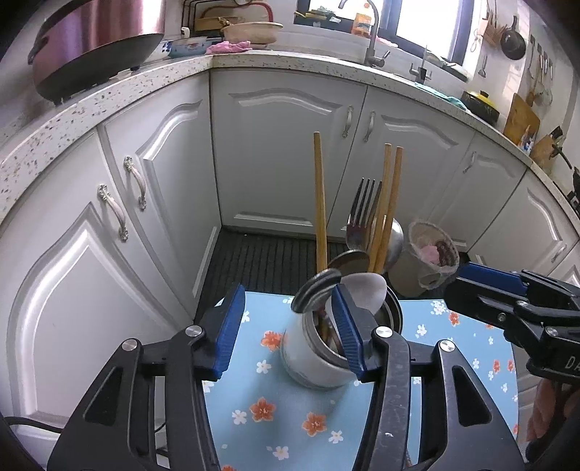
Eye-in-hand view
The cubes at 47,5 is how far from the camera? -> I can't tell, because I don't see any cubes.
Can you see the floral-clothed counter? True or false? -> True.
